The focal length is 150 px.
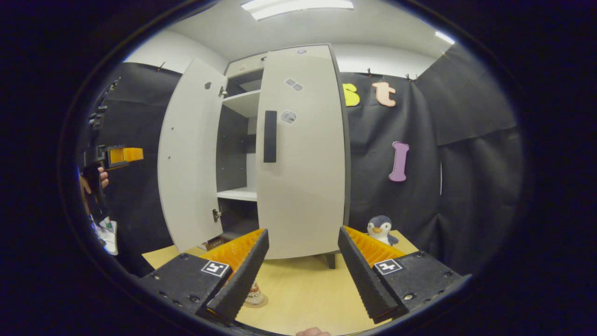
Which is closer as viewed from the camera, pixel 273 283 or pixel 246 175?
pixel 273 283

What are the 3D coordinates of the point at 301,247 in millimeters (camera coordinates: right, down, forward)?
(9, 273, 419)

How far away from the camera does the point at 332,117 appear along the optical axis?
418 millimetres

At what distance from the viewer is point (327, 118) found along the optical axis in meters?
0.416

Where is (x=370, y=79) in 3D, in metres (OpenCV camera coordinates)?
(0.578, -0.851, 0.890)

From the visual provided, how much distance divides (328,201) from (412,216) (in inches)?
34.98

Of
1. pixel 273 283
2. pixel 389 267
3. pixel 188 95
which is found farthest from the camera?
pixel 273 283

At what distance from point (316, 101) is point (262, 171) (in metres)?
0.288

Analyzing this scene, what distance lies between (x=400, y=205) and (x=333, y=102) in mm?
907

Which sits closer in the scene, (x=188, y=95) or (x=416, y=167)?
(x=188, y=95)

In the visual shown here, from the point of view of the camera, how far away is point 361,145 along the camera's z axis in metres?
0.910

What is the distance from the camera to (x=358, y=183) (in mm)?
926

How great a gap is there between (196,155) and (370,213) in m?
1.056

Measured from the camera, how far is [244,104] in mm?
583

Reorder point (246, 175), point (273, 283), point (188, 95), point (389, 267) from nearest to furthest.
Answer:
point (389, 267) < point (188, 95) < point (273, 283) < point (246, 175)

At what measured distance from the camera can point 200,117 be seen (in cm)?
41.6

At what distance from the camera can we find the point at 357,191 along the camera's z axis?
92.9 cm

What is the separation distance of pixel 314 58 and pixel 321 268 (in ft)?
3.220

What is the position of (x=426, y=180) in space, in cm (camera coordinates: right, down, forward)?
(91.7, 7.4, 78.2)

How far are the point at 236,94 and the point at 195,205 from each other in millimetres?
597

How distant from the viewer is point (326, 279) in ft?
1.470

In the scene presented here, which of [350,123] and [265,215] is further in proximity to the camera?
[350,123]

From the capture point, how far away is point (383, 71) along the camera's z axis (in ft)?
2.804
